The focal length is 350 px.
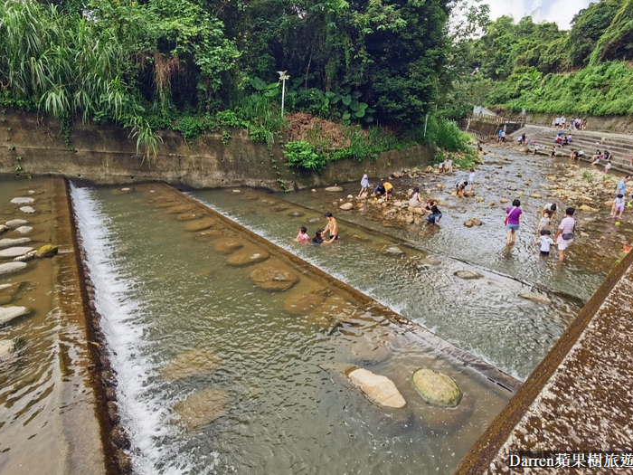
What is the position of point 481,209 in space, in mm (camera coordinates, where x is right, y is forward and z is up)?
(5932, 12376, 1008)

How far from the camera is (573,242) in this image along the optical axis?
915cm

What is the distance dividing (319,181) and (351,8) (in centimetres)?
776

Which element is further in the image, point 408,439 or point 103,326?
point 103,326

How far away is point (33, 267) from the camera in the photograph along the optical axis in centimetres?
557

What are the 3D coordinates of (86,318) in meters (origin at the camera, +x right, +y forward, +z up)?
(-2.85, 4.41, -1.01)

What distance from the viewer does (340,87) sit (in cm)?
1682

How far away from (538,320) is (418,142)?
50.3 feet

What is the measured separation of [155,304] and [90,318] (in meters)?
1.01

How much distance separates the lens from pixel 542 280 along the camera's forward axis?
23.0 ft

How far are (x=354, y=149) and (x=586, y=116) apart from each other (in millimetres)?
24123

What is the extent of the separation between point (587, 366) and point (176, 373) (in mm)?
3946

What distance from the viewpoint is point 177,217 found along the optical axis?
9.37 metres

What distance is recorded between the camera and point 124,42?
480 inches

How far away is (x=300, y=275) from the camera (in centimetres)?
629

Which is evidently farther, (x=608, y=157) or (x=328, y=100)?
(x=608, y=157)

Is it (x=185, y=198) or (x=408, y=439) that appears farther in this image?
(x=185, y=198)

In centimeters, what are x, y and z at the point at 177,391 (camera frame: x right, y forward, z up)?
(-150, 384, -167)

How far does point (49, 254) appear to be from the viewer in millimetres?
5990

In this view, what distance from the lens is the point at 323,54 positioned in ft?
52.2

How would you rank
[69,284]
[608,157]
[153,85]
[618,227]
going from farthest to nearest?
[608,157]
[153,85]
[618,227]
[69,284]

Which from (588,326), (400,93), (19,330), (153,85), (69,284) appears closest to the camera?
(588,326)

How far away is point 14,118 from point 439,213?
530 inches
